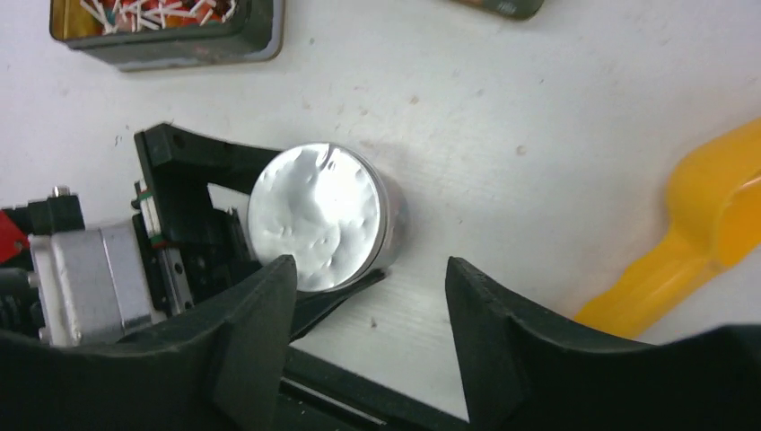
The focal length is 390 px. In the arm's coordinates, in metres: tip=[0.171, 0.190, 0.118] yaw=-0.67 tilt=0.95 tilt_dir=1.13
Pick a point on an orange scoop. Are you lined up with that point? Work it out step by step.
Orange scoop: at (712, 237)
Spot straight below the gripper: (424, 249)
Error right in the picture ≈ 0.140 m
Error up in the picture ≈ 0.010 m
Picture right, in the arm's axes = (cos(yaw), sin(yaw)) = (cos(-0.67), sin(-0.67)) = (0.784, -0.621)
Picture up, in the arm's axes = (-sin(yaw), cos(yaw)) = (0.621, 0.784)
Move = error right × picture right + error up × picture up = 0.140 × (0.784, -0.621) + 0.010 × (0.621, 0.784) = (0.116, -0.079) m
Goal = tip + move = (0.171, 0.190) + (0.116, -0.079) = (0.287, 0.111) m
Distance to move = √(0.116² + (-0.079)²) = 0.140 m
Lined up (within 0.02 m)? 0.140 ≥ 0.02, so no
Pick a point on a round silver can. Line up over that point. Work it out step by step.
Round silver can: at (326, 204)
Spot straight below the gripper: (424, 249)
Error right in the picture ≈ -0.041 m
Error up in the picture ≈ 0.026 m
Picture right, in the arm's axes = (cos(yaw), sin(yaw)) = (cos(-0.67), sin(-0.67)) = (0.784, -0.621)
Picture up, in the arm's axes = (-sin(yaw), cos(yaw)) = (0.621, 0.784)
Move = error right × picture right + error up × picture up = -0.041 × (0.784, -0.621) + 0.026 × (0.621, 0.784) = (-0.016, 0.046) m
Goal = tip + move = (0.171, 0.190) + (-0.016, 0.046) = (0.155, 0.236) m
Distance to move = √((-0.016)² + 0.046²) = 0.049 m
Lined up already (within 0.02 m)? 0.049 ≥ 0.02, so no
